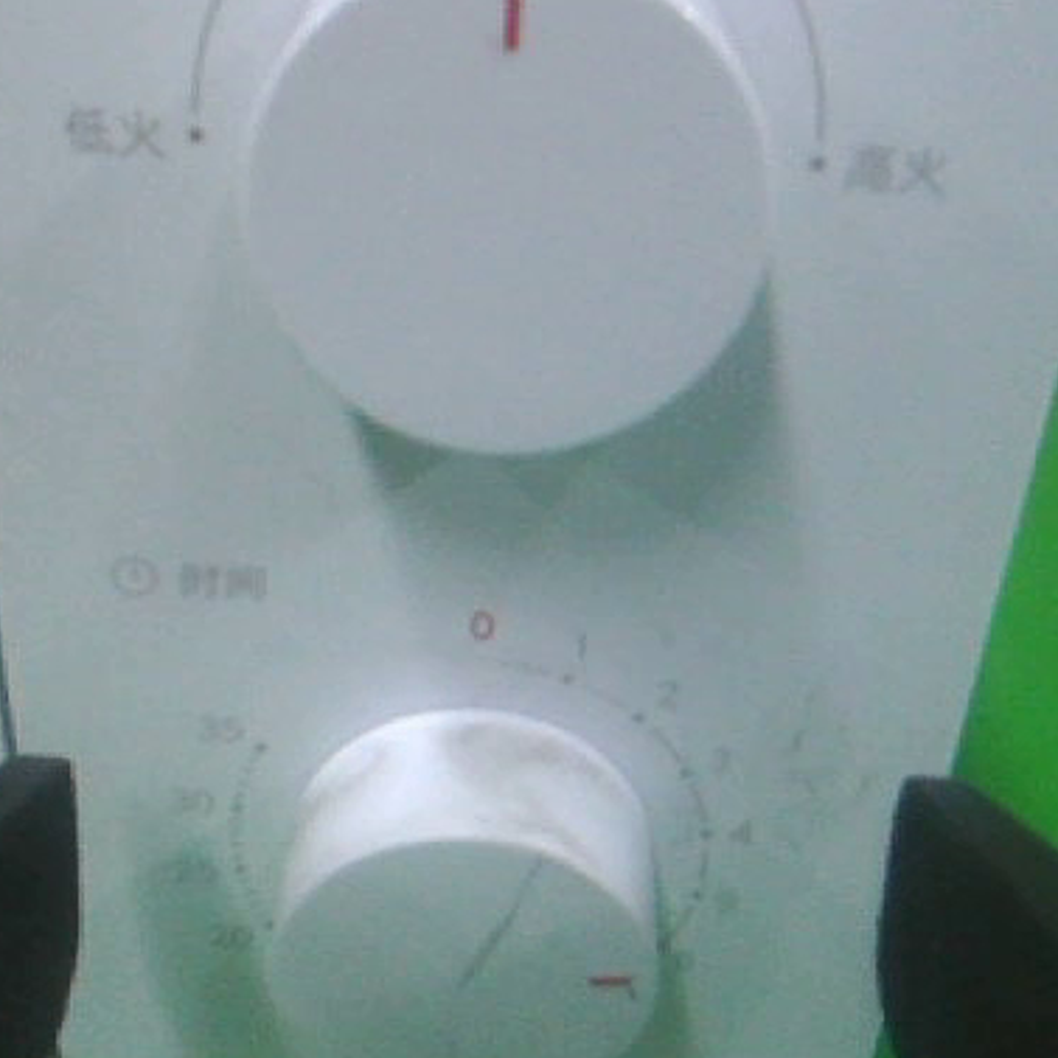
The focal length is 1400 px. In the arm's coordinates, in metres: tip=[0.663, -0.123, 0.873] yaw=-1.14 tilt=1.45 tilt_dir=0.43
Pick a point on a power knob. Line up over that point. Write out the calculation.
Power knob: pixel (503, 172)
Where the gripper would land: (500, 862)
Error right in the image ≈ -0.003 m
Error up in the image ≈ 0.000 m
Image right, in the arm's axes = (cos(yaw), sin(yaw)) = (cos(-1.14), sin(-1.14)) = (0.418, -0.909)
Image up, in the arm's axes = (-sin(yaw), cos(yaw)) = (0.909, 0.418)
Move = error right × image right + error up × image up = -0.003 × (0.418, -0.909) + 0.000 × (0.909, 0.418) = (-0.001, 0.003) m
Target = tip + move = (0.663, -0.123) + (-0.001, 0.003) = (0.662, -0.120) m
Distance to move = √((-0.001)² + 0.003²) = 0.003 m
Lined up before the move (within 0.02 m)? 0.003 < 0.02, so yes
